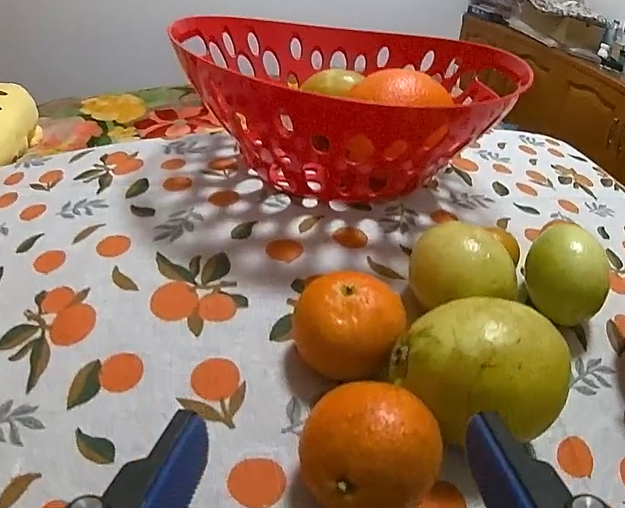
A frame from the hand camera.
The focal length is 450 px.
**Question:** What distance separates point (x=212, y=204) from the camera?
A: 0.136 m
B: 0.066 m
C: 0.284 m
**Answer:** C: 0.284 m

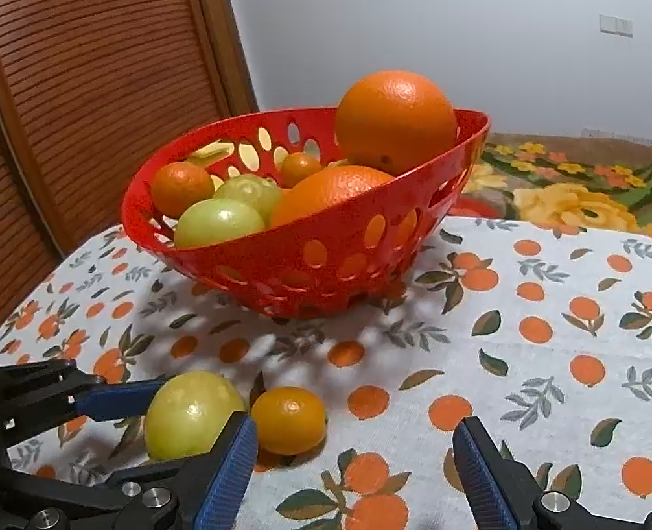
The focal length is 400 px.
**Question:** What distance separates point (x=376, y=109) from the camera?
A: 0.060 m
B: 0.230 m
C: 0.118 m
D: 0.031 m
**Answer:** B: 0.230 m

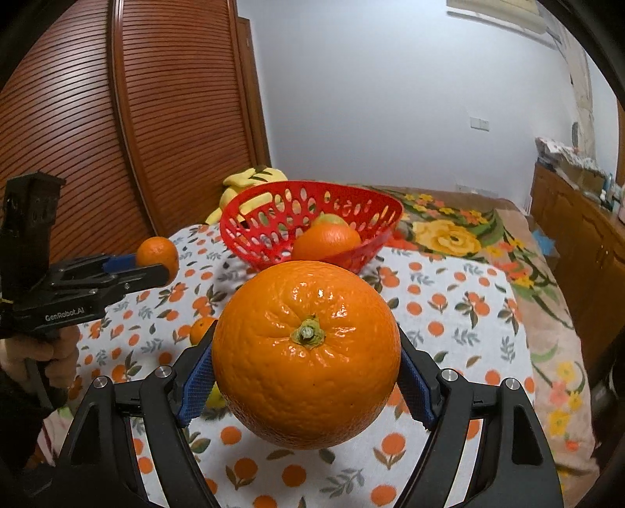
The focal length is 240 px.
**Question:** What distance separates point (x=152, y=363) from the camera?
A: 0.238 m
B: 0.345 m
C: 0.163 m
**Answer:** A: 0.238 m

